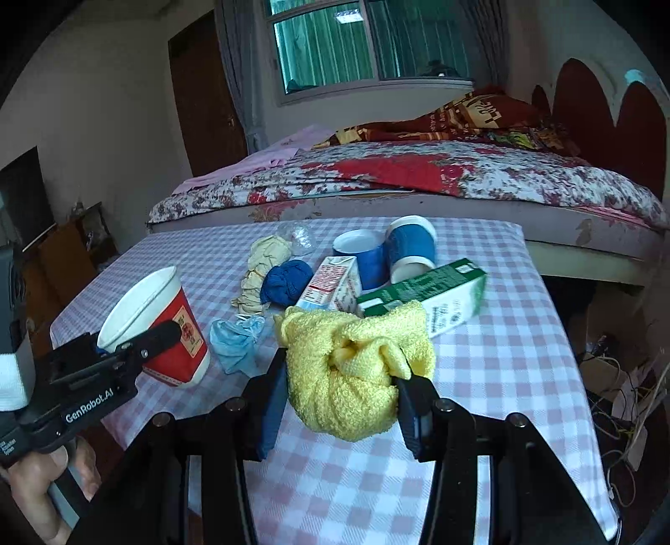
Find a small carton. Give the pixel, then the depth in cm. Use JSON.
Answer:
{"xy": [331, 283], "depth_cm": 26.3}

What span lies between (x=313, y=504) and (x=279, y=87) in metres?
2.46

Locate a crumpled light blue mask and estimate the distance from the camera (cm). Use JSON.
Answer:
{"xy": [234, 342], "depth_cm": 24.5}

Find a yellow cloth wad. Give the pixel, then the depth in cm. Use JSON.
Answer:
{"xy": [355, 369], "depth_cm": 9.4}

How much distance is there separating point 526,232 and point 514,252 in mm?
239

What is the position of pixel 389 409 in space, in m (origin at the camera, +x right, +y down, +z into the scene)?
(0.020, 0.046, 0.090)

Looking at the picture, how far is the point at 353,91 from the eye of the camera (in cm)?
154.1

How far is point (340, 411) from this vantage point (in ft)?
0.31

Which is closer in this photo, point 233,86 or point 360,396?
point 360,396

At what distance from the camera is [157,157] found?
1.96m

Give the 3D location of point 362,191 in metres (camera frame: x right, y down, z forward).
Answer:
(0.055, -0.223, 0.557)

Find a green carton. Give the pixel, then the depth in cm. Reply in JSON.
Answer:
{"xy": [431, 297], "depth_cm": 20.8}

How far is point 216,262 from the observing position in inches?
18.63

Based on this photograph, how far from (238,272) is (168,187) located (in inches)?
106.01

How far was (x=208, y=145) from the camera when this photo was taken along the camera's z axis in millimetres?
2039

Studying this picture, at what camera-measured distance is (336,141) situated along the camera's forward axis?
1.21 m

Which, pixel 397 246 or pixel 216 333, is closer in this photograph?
pixel 216 333

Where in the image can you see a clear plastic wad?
[302, 240]

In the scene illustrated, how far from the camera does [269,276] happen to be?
28.1cm

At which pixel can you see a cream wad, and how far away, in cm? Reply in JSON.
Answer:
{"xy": [261, 264], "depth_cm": 29.7}

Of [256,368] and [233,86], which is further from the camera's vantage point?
[233,86]

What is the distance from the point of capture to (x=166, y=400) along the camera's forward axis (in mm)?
219

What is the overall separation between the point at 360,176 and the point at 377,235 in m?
0.29
